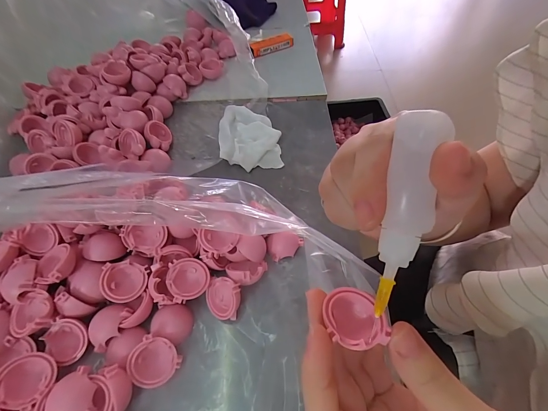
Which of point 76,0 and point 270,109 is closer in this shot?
point 270,109

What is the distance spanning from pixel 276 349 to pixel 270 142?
0.637 feet

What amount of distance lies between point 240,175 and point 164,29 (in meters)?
0.35

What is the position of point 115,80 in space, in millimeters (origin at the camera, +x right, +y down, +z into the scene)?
(-178, -141, 309)

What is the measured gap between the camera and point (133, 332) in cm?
18.9

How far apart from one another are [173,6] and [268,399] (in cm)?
53.7

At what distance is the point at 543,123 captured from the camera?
0.23 m

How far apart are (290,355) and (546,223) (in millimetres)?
207

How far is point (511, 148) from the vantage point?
253 mm

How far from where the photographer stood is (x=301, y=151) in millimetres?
302

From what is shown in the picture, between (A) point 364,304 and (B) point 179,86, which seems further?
(B) point 179,86

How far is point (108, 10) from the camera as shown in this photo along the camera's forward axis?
1.445 ft

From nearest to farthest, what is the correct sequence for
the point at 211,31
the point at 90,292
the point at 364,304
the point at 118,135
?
the point at 364,304 < the point at 90,292 < the point at 118,135 < the point at 211,31

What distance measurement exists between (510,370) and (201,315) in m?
0.26

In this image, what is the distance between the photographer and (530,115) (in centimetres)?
23.7

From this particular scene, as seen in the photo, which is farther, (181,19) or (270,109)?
(181,19)

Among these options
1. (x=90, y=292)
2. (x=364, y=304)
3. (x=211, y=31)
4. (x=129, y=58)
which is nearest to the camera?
(x=364, y=304)

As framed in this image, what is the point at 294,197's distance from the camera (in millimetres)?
267

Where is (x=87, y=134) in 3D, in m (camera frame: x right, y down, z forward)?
(-0.202, -0.077, 0.298)

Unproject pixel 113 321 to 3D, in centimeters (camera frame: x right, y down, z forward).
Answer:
(-11.0, 7.9, 18.8)

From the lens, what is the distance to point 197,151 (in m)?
0.30

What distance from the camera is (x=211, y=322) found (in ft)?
0.67

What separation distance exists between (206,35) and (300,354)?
0.43m
